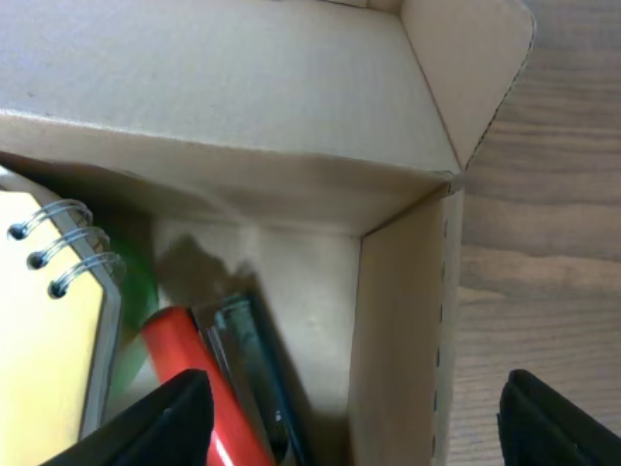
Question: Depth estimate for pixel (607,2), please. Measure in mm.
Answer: 236

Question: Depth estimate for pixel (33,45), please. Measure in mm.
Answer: 122

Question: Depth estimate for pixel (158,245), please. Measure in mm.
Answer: 196

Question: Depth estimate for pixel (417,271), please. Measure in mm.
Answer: 127

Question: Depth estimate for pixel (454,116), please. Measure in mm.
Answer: 121

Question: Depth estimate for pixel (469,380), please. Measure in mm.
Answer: 202

